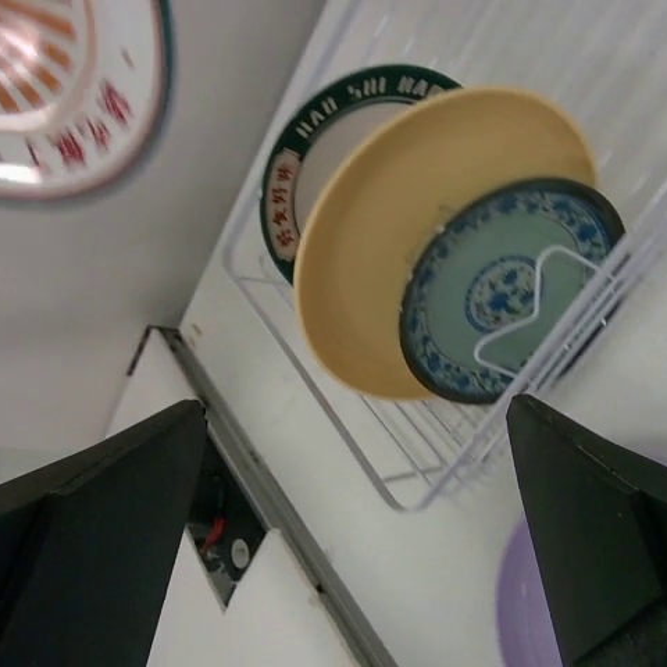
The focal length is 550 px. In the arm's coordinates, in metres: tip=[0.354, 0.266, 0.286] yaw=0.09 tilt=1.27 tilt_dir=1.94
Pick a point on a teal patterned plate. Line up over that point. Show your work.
Teal patterned plate: at (473, 281)
Going straight down, the gripper lands at: (649, 456)
Gap right in the picture: about -0.050 m
Gap up in the picture: about 0.096 m
Picture right, in the arm's axes = (cos(yaw), sin(yaw)) = (cos(0.09), sin(0.09)) = (0.996, 0.090)
Picture up, in the arm's axes = (-sin(yaw), cos(yaw)) = (-0.090, 0.996)
Move = gap right * picture right + gap up * picture up = -0.050 * (0.996, 0.090) + 0.096 * (-0.090, 0.996) = (-0.058, 0.091) m
Target = tip + move = (0.354, 0.266) + (-0.058, 0.091) = (0.296, 0.357) m
Length of the move = sqrt((-0.058)^2 + 0.091^2) = 0.108 m
Lined up before moving (within 0.02 m)? 0.108 >= 0.02, so no
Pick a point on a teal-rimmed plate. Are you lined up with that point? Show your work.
Teal-rimmed plate: at (346, 111)
Going straight down, the gripper lands at: (649, 456)
Gap right in the picture: about -0.101 m
Gap up in the picture: about 0.210 m
Picture right, in the arm's axes = (cos(yaw), sin(yaw)) = (cos(0.09), sin(0.09)) = (0.996, 0.090)
Picture up, in the arm's axes = (-sin(yaw), cos(yaw)) = (-0.090, 0.996)
Move = gap right * picture right + gap up * picture up = -0.101 * (0.996, 0.090) + 0.210 * (-0.090, 0.996) = (-0.119, 0.200) m
Target = tip + move = (0.354, 0.266) + (-0.119, 0.200) = (0.235, 0.466) m
Length of the move = sqrt((-0.119)^2 + 0.200^2) = 0.233 m
Lined up (within 0.02 m)? 0.233 >= 0.02, so no
